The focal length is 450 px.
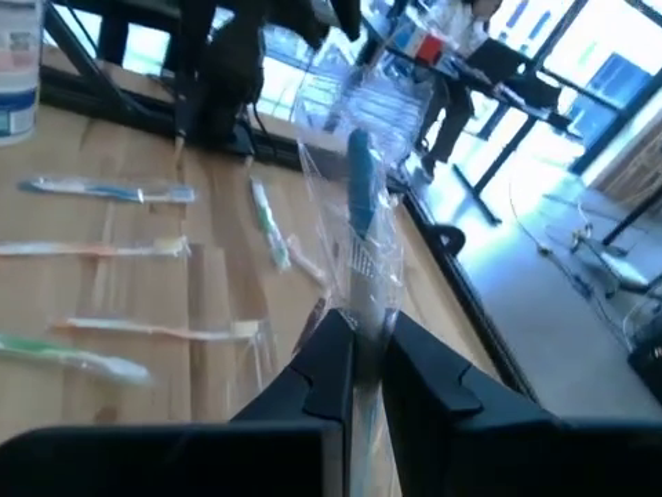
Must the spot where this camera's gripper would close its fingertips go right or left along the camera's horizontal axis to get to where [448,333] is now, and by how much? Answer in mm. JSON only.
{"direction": "right", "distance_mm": 152}

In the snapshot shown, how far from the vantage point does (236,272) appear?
1.693ft

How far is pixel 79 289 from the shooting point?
40.7 centimetres

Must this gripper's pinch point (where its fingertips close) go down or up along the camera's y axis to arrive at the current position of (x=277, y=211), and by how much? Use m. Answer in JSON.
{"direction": "up", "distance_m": 0.070}

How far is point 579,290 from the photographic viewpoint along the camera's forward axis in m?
3.15

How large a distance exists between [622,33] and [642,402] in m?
3.33

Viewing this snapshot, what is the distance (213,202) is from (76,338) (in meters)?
0.27

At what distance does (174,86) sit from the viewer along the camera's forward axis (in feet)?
2.39

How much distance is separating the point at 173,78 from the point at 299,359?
2.578ft

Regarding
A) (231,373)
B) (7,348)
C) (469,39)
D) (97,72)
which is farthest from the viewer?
(469,39)

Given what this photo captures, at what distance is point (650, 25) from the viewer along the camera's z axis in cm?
399.5

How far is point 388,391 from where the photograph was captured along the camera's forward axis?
0.286 feet

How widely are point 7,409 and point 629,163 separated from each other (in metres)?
5.45

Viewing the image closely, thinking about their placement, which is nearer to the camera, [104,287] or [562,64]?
[104,287]

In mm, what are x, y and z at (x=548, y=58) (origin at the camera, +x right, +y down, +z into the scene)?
(2014, -1760, 4132)

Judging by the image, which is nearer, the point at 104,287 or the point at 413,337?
the point at 413,337

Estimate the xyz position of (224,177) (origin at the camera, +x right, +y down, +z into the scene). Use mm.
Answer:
(-154, -102, 642)

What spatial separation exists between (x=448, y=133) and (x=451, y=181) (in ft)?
1.87

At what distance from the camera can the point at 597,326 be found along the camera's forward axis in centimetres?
288.2

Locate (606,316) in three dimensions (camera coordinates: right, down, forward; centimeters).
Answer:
(186.9, 46.6, 303.3)

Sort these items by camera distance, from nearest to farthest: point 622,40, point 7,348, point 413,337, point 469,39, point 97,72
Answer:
point 413,337 → point 7,348 → point 97,72 → point 469,39 → point 622,40

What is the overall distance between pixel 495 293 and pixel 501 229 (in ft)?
2.79

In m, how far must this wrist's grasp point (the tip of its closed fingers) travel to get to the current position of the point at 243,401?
0.33

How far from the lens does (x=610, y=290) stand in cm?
330.6

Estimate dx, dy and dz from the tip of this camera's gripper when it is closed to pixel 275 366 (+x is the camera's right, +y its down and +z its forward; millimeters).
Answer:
(-66, 99, 337)

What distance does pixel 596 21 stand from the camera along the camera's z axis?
3938mm

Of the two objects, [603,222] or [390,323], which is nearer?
[390,323]
